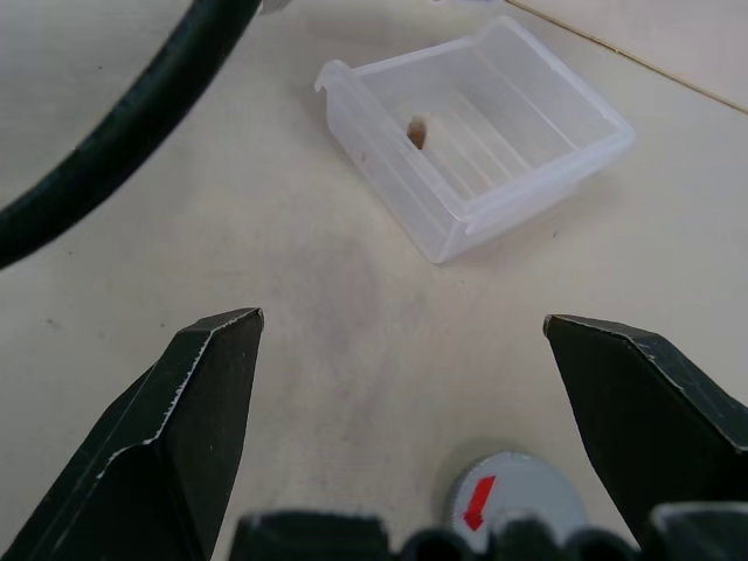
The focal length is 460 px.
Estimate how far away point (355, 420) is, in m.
0.164
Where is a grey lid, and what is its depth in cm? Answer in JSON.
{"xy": [514, 497], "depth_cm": 15.8}
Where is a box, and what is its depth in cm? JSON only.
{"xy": [501, 140], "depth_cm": 24.3}
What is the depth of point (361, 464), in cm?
15.8
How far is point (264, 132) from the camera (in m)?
0.223
